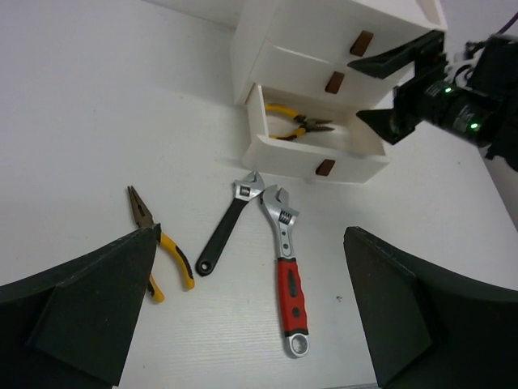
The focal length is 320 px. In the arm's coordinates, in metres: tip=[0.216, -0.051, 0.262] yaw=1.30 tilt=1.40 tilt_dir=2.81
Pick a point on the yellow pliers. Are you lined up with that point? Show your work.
Yellow pliers: at (142, 216)
Where the gripper would land, going straight down: (175, 317)
Offset right in the image ≈ -0.057 m
Offset up in the image ≈ 0.121 m
Image right, in the arm's axes = (cos(yaw), sin(yaw)) = (cos(1.30), sin(1.30)) = (0.267, 0.964)
Image up, in the arm's axes = (-sin(yaw), cos(yaw)) = (-0.964, 0.267)
Move = offset right * image right + offset up * image up = -0.057 * (0.267, 0.964) + 0.121 * (-0.964, 0.267) = (-0.132, -0.023) m
Goal = tip + move = (0.216, -0.051) + (-0.132, -0.023) = (0.084, -0.074) m
Distance to move = sqrt((-0.132)^2 + (-0.023)^2) = 0.134 m
Lined up (within 0.02 m)? 0.134 >= 0.02, so no
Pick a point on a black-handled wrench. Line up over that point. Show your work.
Black-handled wrench: at (247, 190)
Where the gripper would land, going straight down: (175, 317)
Offset right in the image ≈ 0.084 m
Offset up in the image ≈ 0.190 m
Image right, in the arm's axes = (cos(yaw), sin(yaw)) = (cos(1.30), sin(1.30)) = (0.267, 0.964)
Image up, in the arm's axes = (-sin(yaw), cos(yaw)) = (-0.964, 0.267)
Move = offset right * image right + offset up * image up = 0.084 * (0.267, 0.964) + 0.190 * (-0.964, 0.267) = (-0.161, 0.132) m
Goal = tip + move = (0.216, -0.051) + (-0.161, 0.132) = (0.055, 0.081) m
Distance to move = sqrt((-0.161)^2 + 0.132^2) = 0.208 m
Lined up before the move (within 0.02 m)? 0.208 >= 0.02, so no
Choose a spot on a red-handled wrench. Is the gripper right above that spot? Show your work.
Red-handled wrench: at (273, 200)
Where the gripper would land, going straight down: (175, 317)
Offset right in the image ≈ 0.127 m
Offset up in the image ≈ 0.178 m
Image right, in the arm's axes = (cos(yaw), sin(yaw)) = (cos(1.30), sin(1.30)) = (0.267, 0.964)
Image up, in the arm's axes = (-sin(yaw), cos(yaw)) = (-0.964, 0.267)
Move = offset right * image right + offset up * image up = 0.127 * (0.267, 0.964) + 0.178 * (-0.964, 0.267) = (-0.138, 0.170) m
Goal = tip + move = (0.216, -0.051) + (-0.138, 0.170) = (0.078, 0.119) m
Distance to move = sqrt((-0.138)^2 + 0.170^2) = 0.219 m
Lined up (within 0.02 m)? 0.219 >= 0.02, so no
